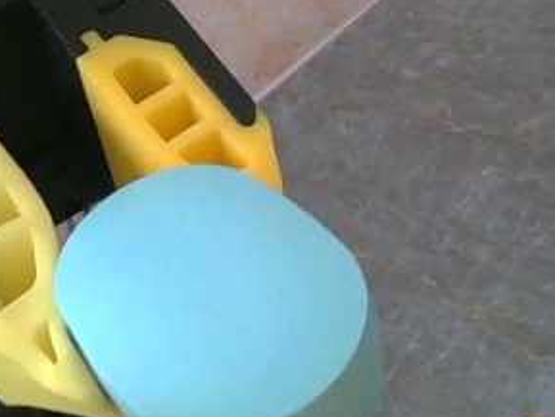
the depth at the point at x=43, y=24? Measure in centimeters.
Roughly 16.1 centimeters from the viewpoint.
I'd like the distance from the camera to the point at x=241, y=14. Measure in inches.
That's 29.1 inches.
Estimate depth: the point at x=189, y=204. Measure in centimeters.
Close to 12.5 centimeters.
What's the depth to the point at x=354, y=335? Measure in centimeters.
10.2 centimeters.
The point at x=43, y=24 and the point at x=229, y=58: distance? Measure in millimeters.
My estimate is 609 millimeters.
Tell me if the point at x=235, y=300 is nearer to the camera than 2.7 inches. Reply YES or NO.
NO
